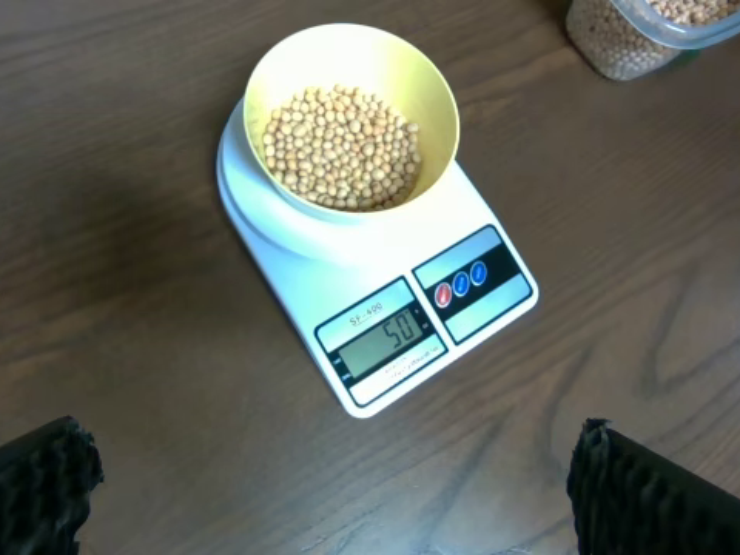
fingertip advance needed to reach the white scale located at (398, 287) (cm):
21
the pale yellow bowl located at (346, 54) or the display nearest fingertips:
display
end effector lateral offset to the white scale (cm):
4 to the right
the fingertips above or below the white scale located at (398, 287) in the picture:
below
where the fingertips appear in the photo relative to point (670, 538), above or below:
above
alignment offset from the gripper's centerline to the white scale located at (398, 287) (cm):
4 to the right / 7 down
